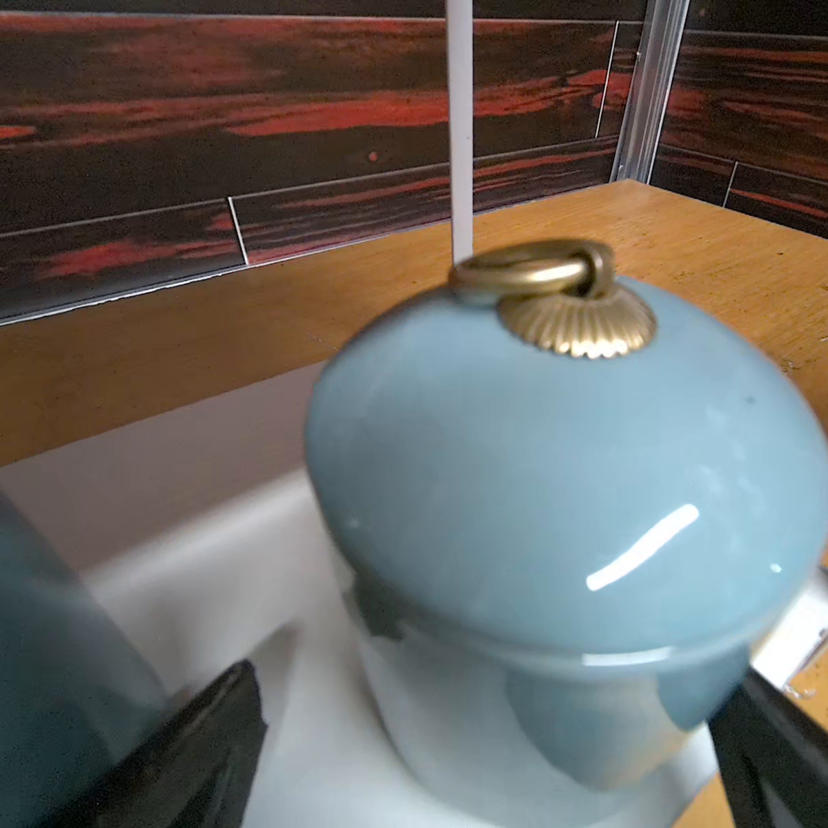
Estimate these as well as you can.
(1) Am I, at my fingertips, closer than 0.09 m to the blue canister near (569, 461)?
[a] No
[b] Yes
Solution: b
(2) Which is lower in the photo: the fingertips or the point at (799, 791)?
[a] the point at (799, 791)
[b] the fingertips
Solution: a
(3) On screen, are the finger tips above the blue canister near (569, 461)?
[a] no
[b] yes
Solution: a
